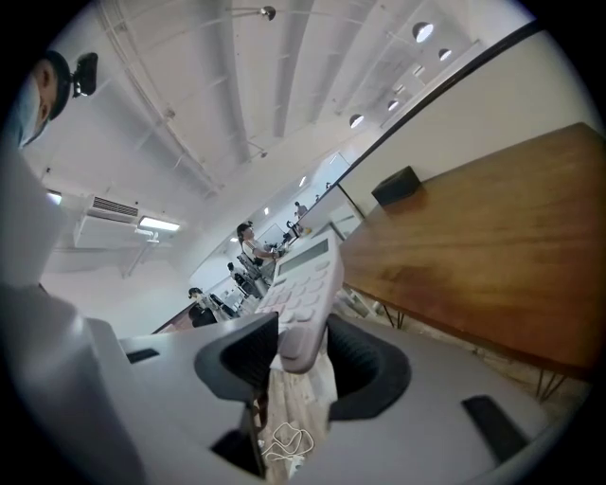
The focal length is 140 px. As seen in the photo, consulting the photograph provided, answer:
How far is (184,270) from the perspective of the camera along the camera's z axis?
362.3 cm

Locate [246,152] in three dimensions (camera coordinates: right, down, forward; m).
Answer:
(-1.603, -2.513, 3.434)

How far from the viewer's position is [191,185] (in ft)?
9.13

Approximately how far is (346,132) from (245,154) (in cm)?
370.9

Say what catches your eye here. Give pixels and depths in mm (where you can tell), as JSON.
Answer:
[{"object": "calculator", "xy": [303, 285], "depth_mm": 129}, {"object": "table", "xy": [473, 237]}]

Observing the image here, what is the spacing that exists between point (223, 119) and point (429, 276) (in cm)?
363.2

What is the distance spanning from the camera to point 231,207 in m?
3.83

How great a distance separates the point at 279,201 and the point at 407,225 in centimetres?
520.5

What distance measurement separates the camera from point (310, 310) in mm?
105

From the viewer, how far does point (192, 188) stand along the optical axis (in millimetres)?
2896

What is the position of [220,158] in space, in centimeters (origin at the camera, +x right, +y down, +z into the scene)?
(-204.1, -203.1, 288.6)

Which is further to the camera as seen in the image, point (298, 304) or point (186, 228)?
point (186, 228)

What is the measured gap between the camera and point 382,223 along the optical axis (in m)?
0.54

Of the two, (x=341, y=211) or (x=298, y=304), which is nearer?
(x=298, y=304)

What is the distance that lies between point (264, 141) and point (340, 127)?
2.92 m

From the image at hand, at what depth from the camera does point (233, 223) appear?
391.5cm

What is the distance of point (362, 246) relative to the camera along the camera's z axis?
1.677ft

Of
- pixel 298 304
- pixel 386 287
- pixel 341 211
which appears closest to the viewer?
pixel 298 304
